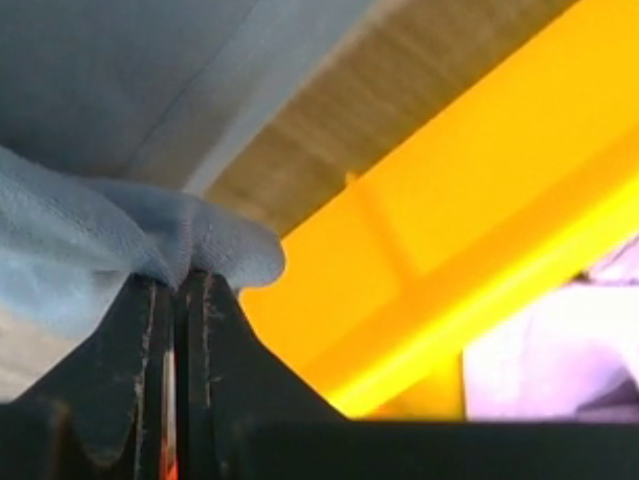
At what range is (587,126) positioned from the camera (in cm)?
16.2

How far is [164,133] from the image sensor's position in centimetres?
18.4

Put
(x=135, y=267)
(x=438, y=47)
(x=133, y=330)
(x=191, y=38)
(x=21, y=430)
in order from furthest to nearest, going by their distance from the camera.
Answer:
(x=438, y=47) > (x=191, y=38) > (x=135, y=267) > (x=133, y=330) > (x=21, y=430)

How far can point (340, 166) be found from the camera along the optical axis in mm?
207

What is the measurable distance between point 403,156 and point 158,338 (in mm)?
109

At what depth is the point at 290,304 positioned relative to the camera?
0.196 m

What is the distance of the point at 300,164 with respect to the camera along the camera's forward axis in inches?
8.00

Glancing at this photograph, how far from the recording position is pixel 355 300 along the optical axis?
0.179 metres

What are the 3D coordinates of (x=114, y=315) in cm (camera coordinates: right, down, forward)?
(-2.8, 1.0, 11.1)

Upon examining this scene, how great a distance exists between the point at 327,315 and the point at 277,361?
3.35 inches

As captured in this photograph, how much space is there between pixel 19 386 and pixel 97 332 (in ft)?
0.455

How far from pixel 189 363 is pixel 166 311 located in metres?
0.020

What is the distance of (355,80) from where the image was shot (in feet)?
0.627

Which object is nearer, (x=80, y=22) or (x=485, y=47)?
(x=80, y=22)

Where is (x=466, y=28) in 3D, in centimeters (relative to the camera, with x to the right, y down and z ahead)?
(3.3, -4.8, 19.1)

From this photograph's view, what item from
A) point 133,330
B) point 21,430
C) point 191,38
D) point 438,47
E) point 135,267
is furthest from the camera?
point 438,47

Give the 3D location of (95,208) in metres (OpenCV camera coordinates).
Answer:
(-0.042, -0.006, 0.151)

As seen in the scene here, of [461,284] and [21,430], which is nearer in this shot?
[21,430]

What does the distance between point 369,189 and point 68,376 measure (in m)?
0.122

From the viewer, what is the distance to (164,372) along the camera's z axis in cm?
9.5

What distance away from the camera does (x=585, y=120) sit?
0.538 ft

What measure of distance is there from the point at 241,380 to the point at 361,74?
0.376 feet
